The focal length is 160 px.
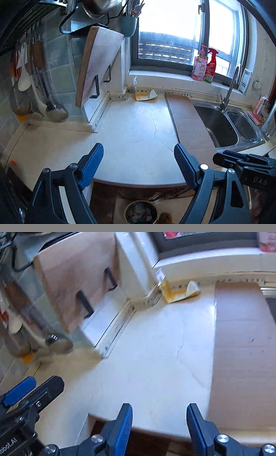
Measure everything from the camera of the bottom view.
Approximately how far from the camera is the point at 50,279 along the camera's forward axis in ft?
0.954

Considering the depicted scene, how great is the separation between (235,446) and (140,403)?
285 mm

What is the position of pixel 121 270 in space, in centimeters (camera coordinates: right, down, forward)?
(-6.8, -27.4, 56.2)

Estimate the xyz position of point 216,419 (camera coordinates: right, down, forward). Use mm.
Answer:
(129, 125, 227)

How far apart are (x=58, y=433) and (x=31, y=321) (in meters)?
0.371

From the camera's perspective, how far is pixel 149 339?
0.473m

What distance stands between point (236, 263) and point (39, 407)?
658mm

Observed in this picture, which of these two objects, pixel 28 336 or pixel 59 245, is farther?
pixel 28 336

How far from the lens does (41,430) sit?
0.418 m

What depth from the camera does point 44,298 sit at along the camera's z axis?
40.0cm

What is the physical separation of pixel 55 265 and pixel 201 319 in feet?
1.316

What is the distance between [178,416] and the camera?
0.888 ft

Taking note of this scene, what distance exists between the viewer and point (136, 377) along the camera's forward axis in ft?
1.268

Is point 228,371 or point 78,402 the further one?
point 78,402

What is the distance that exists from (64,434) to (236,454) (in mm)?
443

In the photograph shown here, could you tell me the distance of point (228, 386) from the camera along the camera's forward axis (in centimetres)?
25.7

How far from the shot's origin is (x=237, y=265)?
466 millimetres

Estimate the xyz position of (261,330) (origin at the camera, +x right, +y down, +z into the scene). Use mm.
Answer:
(287, -43, 303)

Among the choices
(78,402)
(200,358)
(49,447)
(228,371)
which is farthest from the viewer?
(78,402)

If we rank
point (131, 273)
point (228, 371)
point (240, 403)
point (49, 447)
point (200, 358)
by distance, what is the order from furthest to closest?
point (131, 273) → point (200, 358) → point (228, 371) → point (240, 403) → point (49, 447)

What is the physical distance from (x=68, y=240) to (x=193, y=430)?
414 mm

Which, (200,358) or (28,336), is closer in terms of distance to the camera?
(200,358)

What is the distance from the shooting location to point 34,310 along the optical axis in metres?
0.452
